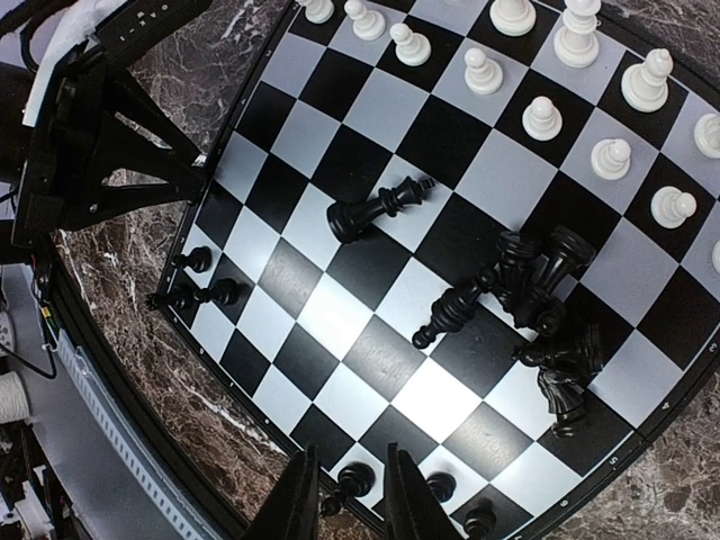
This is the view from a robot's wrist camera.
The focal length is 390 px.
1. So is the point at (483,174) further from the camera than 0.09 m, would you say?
yes
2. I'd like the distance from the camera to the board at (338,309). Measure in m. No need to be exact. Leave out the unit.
0.18
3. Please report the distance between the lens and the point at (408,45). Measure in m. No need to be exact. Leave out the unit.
0.14
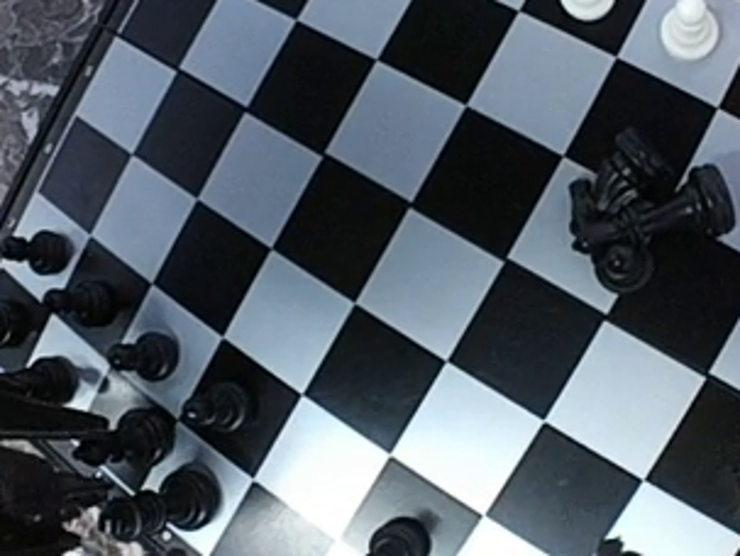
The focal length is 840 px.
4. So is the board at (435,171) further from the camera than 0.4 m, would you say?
no
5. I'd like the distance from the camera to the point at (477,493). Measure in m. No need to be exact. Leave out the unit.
0.23
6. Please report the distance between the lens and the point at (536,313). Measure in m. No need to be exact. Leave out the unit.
0.22
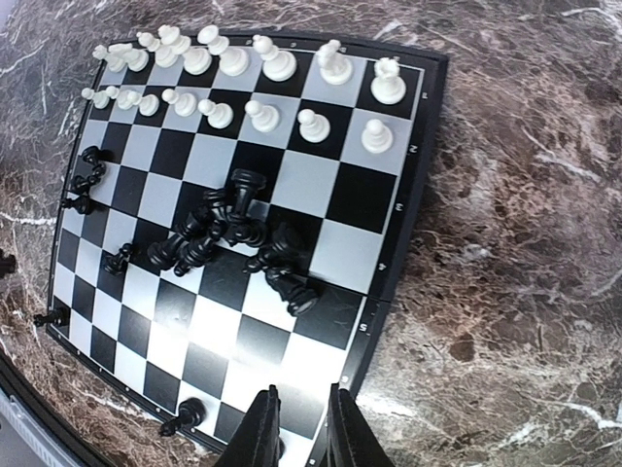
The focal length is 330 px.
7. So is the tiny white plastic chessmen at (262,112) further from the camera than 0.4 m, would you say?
no
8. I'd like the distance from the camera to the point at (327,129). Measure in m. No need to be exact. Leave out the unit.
0.17
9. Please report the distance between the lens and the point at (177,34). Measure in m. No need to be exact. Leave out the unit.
0.16
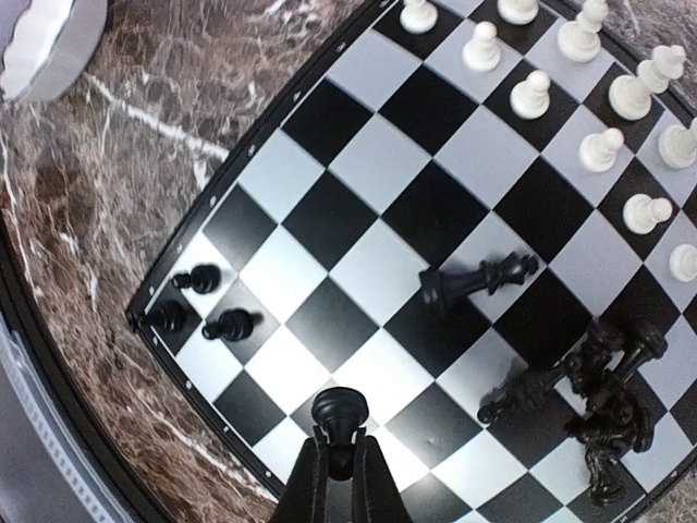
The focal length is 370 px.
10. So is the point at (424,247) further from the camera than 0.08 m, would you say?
yes
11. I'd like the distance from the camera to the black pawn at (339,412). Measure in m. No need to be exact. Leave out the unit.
0.09
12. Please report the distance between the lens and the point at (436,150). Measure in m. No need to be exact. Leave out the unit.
0.14
